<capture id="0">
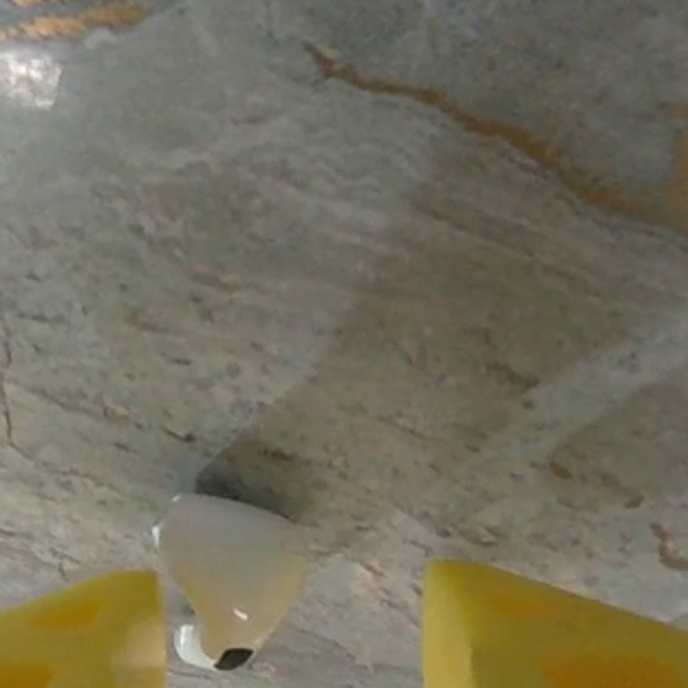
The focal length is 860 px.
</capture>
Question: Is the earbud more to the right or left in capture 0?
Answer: left

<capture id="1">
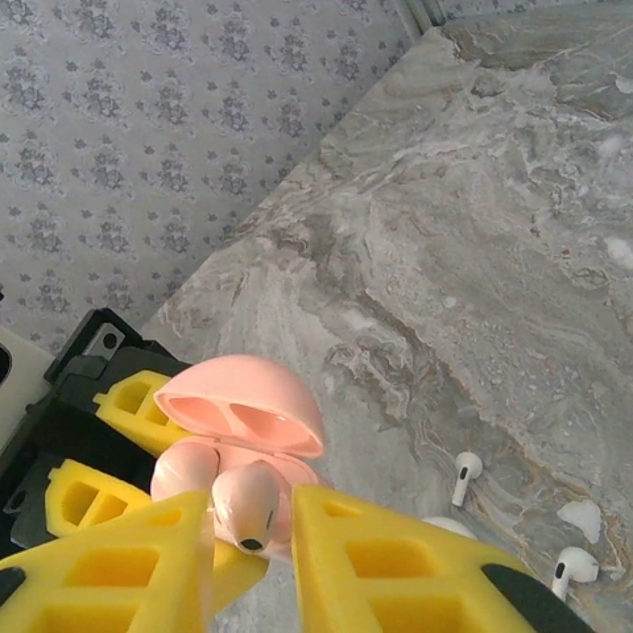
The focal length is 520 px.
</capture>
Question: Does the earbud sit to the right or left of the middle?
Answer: right

